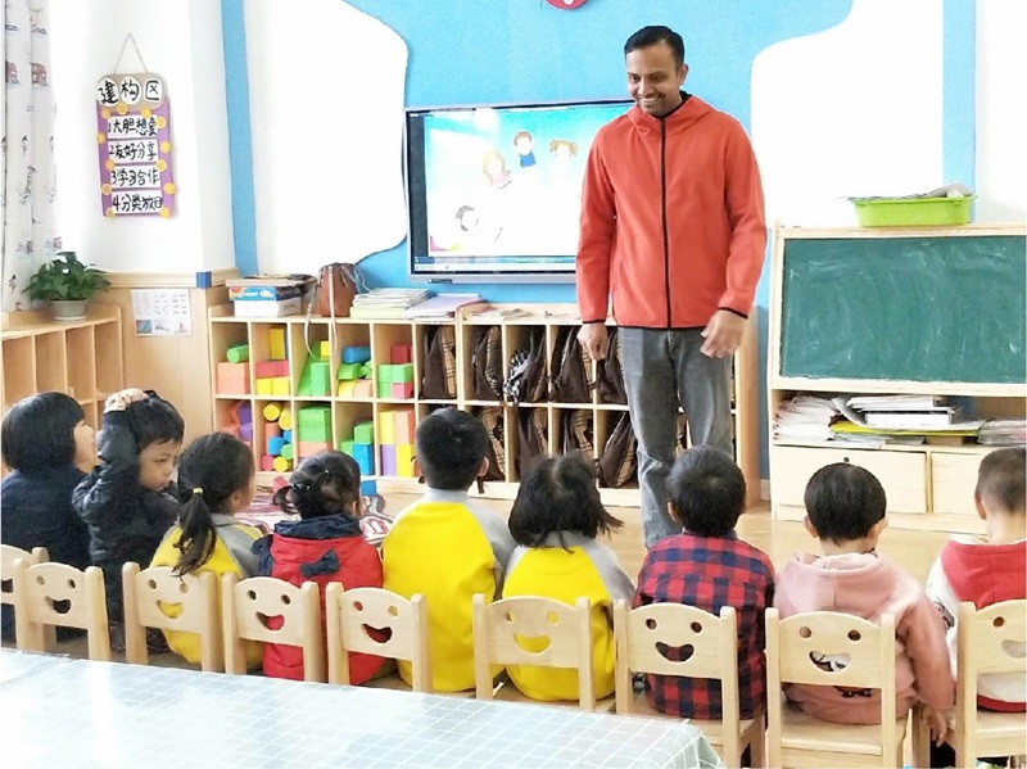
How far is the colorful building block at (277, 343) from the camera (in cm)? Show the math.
Edges: (276, 327), (278, 359)
Physical span ≈ 13.5 cm
Span in pixels = √((278 - 276)² + (359 - 327)²) = 32 px
Focal length ≈ 1350 px
Distance from the camera = focal length · physical span / span in pixels = 1350 · 13.5 / 32 = 569.5 cm
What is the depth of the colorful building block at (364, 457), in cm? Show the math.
Edges: (363, 443), (363, 475)
Physical span ≈ 13.0 cm
Span in pixels = 475 - 443 = 32 px
Distance from the camera = focal length · physical span / span in pixels = 1350 · 13.0 / 32 = 548.4 cm
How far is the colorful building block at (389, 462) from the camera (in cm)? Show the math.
Edges: (388, 443), (388, 476)
Physical span ≈ 12.8 cm
Span in pixels = 476 - 443 = 33 px
Distance from the camera = focal length · physical span / span in pixels = 1350 · 12.8 / 33 = 523.6 cm
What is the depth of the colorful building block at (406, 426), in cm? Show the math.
Edges: (405, 410), (405, 444)
Physical span ≈ 13.5 cm
Span in pixels = 444 - 410 = 34 px
Distance from the camera = focal length · physical span / span in pixels = 1350 · 13.5 / 34 = 536.0 cm
